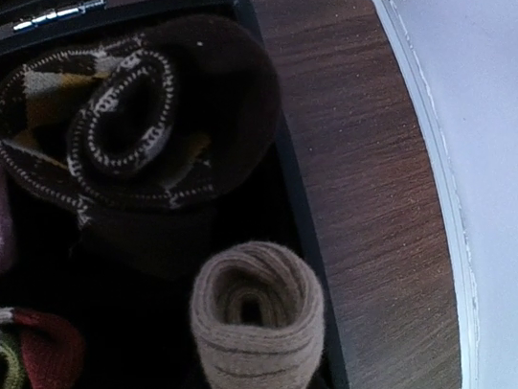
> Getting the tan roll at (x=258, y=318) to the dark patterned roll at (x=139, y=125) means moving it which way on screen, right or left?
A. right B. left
B. left
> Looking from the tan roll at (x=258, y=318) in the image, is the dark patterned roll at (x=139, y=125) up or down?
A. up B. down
A. up
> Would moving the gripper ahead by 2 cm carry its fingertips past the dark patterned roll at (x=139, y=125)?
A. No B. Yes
B. Yes
